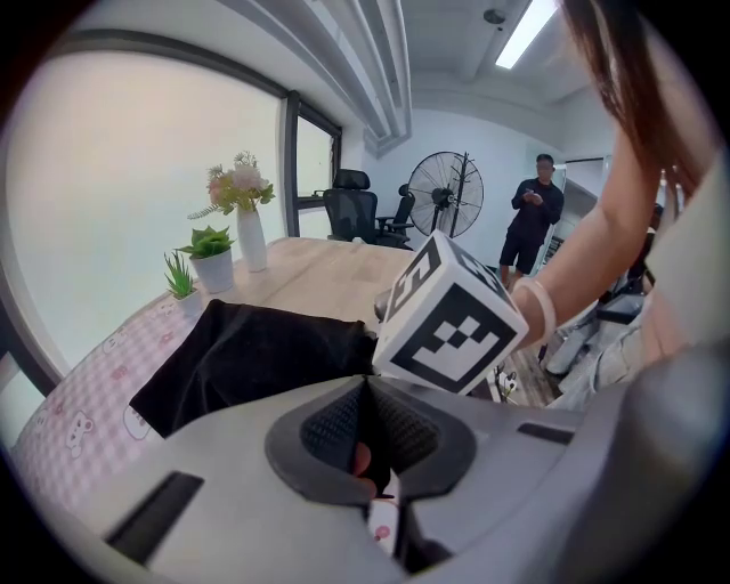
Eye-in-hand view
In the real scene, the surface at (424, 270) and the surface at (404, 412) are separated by 7 cm, point to point.
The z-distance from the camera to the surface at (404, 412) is 7 cm.
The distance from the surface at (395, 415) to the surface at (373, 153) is 316 cm.
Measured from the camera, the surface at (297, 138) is 102 cm away.
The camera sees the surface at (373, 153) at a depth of 230 cm.
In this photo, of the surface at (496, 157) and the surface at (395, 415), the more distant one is the surface at (496, 157).
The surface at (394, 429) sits 7 cm from the camera.
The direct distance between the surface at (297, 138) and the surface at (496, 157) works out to 292 cm.
